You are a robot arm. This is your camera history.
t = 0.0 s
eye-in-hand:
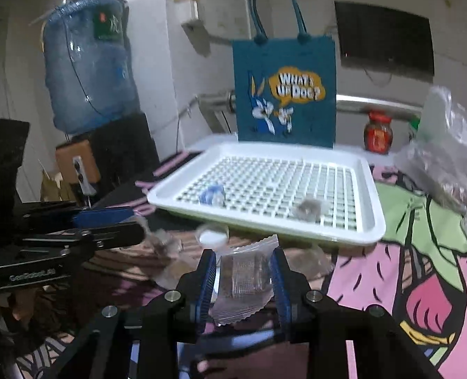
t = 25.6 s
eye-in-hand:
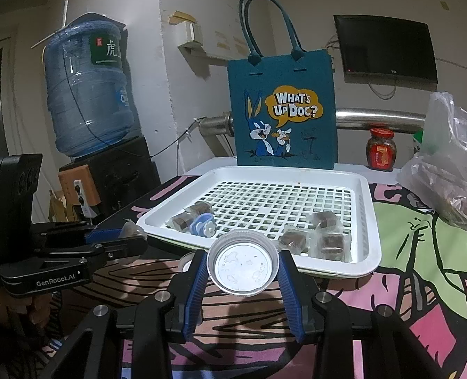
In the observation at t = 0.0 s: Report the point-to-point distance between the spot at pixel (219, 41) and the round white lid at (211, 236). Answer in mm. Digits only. 798
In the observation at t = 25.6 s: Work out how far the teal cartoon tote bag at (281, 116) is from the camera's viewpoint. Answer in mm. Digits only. 498
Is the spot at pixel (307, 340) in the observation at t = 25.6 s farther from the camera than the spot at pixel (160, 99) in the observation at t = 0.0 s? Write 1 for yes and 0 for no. 0
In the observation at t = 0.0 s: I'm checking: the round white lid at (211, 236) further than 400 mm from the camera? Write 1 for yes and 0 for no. 0
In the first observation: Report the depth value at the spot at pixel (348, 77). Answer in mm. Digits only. 1268
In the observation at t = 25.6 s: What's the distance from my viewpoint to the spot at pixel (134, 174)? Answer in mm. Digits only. 582
